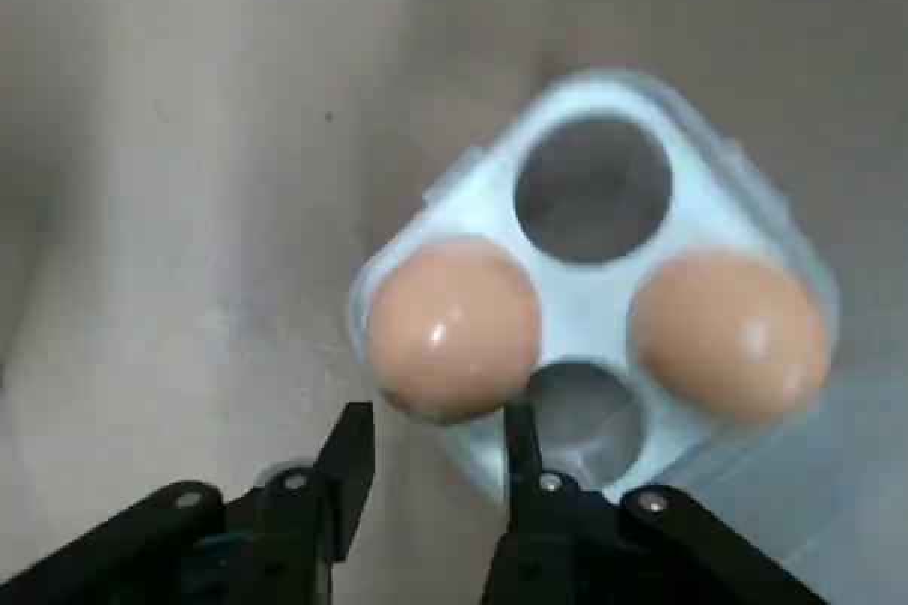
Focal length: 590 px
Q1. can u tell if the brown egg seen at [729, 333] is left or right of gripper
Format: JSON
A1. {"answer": "right"}

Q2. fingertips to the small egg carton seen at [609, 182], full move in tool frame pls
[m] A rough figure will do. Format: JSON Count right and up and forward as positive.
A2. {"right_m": 0.05, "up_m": 0.07, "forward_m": 0.03}

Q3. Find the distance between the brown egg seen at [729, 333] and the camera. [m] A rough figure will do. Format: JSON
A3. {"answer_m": 0.13}

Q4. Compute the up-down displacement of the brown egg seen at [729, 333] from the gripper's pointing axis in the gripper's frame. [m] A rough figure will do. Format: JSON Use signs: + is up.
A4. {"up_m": 0.04}

